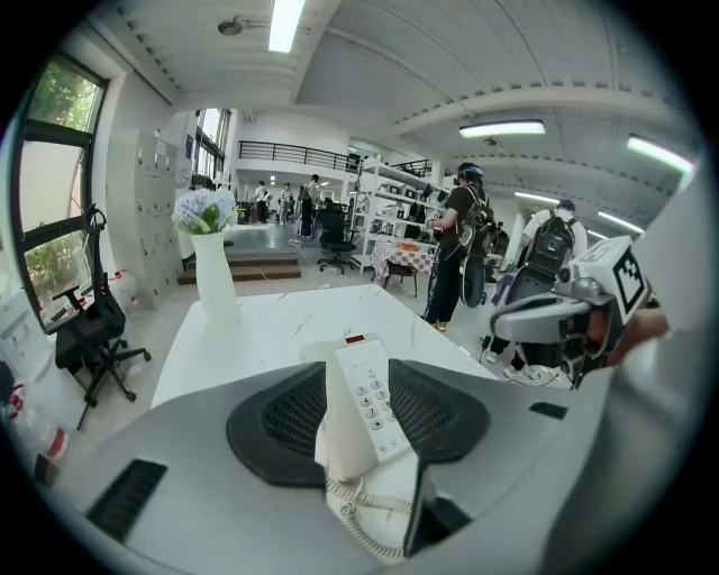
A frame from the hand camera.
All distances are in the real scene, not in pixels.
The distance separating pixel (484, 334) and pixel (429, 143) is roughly 3.89 meters.
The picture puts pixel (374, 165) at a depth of 2.48 meters.
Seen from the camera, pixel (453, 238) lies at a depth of 1.46 meters.
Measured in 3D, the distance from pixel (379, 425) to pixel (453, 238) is 1.65 meters.
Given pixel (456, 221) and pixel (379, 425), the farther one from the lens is pixel (456, 221).
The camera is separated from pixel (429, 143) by 2.91 meters.
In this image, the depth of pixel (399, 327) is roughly 0.50 meters.
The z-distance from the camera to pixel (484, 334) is 1.80 meters.
